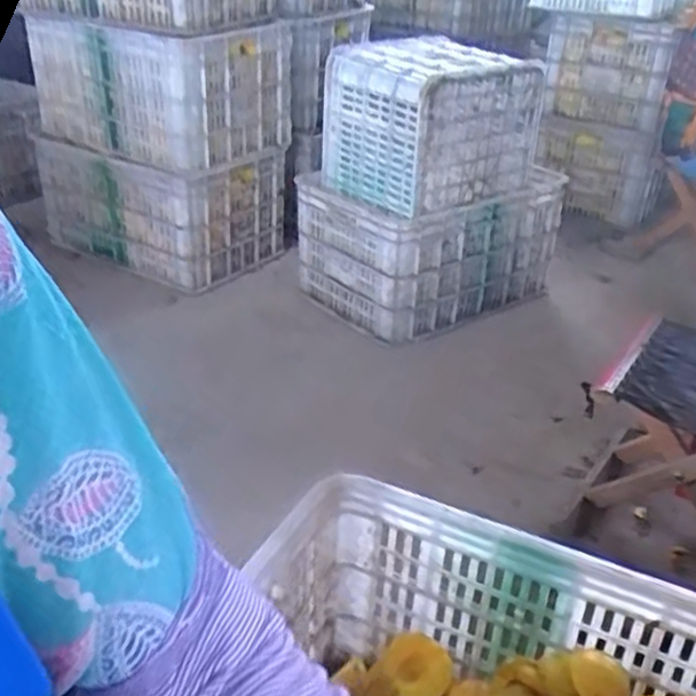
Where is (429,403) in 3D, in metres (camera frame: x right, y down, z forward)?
(0.159, 0.108, 1.542)

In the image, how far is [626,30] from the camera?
6.732 feet

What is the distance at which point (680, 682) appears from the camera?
0.728 m

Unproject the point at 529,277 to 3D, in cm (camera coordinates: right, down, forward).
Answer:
(41.5, -16.1, 181.7)

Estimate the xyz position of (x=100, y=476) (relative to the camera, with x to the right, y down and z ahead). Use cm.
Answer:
(-8.0, 4.2, 25.9)

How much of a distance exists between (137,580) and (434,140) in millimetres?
1286

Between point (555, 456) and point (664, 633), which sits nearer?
point (664, 633)

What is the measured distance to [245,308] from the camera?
5.904 feet

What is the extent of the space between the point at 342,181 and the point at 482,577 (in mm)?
1051

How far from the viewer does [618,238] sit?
2.182m

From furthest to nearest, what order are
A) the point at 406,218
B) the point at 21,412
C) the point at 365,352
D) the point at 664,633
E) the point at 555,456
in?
1. the point at 365,352
2. the point at 406,218
3. the point at 555,456
4. the point at 664,633
5. the point at 21,412

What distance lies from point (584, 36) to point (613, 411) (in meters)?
1.139

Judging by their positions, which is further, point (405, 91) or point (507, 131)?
point (507, 131)

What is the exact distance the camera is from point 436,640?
849 mm

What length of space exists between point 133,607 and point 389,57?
4.635ft

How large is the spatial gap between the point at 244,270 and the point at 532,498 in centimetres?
92.8

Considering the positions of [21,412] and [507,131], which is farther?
[507,131]

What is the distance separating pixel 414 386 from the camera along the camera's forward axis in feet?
5.179

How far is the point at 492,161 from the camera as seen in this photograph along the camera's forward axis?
62.45 inches

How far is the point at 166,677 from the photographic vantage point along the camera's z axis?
283mm

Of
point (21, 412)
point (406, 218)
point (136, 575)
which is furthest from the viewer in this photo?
point (406, 218)

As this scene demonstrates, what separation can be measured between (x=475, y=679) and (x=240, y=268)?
123.2cm

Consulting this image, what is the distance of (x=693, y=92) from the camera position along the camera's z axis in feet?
6.043
